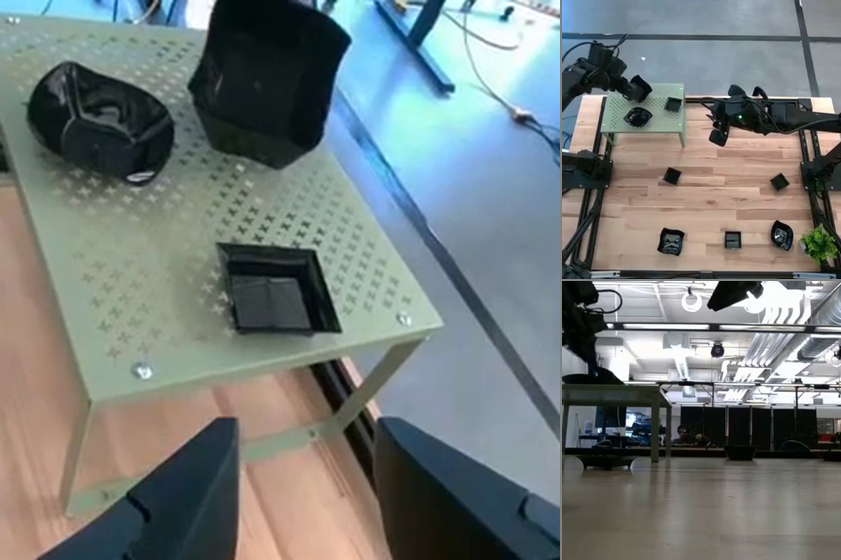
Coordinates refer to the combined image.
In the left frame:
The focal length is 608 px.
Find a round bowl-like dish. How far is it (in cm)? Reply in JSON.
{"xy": [101, 118], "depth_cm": 36.1}
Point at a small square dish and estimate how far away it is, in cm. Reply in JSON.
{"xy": [275, 290], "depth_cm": 34.2}
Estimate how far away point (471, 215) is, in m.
2.383
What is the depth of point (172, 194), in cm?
37.3
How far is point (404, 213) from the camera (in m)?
2.245
